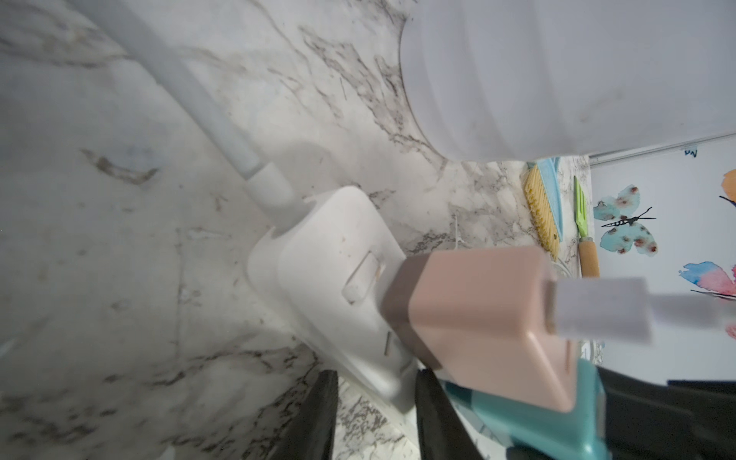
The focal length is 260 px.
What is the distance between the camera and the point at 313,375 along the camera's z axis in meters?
0.10

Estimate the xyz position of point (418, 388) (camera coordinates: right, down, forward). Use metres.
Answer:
(0.015, 0.045, 0.081)

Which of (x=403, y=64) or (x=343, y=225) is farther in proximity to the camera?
(x=403, y=64)

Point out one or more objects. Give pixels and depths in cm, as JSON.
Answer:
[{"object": "pink charger", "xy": [478, 321], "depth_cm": 6.2}, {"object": "white power strip", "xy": [342, 259], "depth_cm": 7.4}, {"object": "teal charger", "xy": [537, 422], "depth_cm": 7.8}]

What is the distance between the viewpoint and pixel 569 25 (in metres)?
0.08

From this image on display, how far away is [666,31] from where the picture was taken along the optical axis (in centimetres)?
6.9

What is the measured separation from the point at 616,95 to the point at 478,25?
2.15 inches

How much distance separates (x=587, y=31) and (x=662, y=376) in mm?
773

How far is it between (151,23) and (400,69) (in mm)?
110

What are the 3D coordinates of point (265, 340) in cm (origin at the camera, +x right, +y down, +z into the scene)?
(-3.6, 3.4, 8.7)

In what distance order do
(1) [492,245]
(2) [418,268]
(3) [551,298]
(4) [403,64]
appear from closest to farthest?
1. (3) [551,298]
2. (2) [418,268]
3. (4) [403,64]
4. (1) [492,245]

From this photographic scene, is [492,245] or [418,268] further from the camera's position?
[492,245]

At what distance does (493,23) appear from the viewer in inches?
3.83

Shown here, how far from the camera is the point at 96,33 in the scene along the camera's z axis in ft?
0.21

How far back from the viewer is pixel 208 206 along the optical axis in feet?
0.26

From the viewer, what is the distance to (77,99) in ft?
0.20

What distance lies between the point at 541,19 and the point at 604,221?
2.497 feet

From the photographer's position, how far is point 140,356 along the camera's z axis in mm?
66
